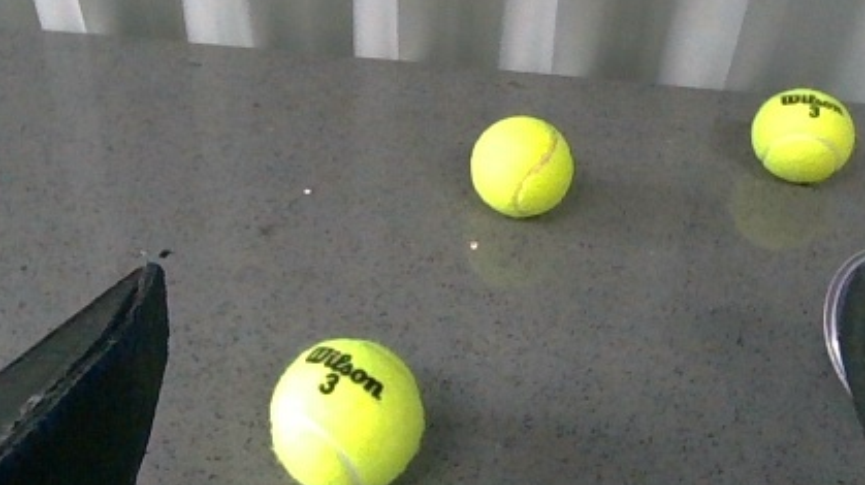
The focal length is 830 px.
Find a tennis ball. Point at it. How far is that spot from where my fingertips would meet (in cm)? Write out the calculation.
Where the fingertips would meet: at (494, 301), depth: about 10.2 cm
Tennis ball: at (347, 405), depth: about 34.9 cm
Forward = object depth - fingertip depth = 34.9 - 10.2 = 24.7 cm
Right of the fingertips: about -4.0 cm
Down from the fingertips: about 9.6 cm
Distance = sqrt(forward^2 + right^2 + down^2) = sqrt(24.7^2 + (-4.0)^2 + 9.6^2) = 26.8 cm
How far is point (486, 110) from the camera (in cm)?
67.7
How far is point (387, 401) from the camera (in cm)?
35.6
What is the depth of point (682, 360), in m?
0.452
